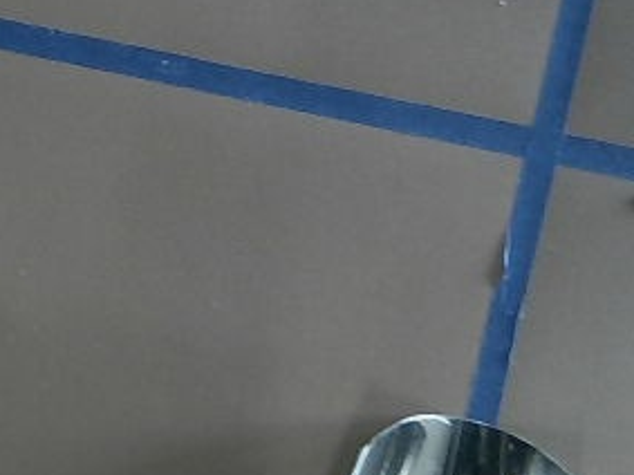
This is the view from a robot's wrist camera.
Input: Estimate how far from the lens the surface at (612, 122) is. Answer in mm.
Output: 336 mm
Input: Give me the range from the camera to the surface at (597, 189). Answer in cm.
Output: 33.5 cm
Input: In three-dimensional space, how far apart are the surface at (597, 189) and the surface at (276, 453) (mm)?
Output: 132 mm
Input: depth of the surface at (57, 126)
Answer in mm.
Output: 335 mm
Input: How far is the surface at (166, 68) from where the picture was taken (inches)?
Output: 13.2 in
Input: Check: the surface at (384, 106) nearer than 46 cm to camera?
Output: yes
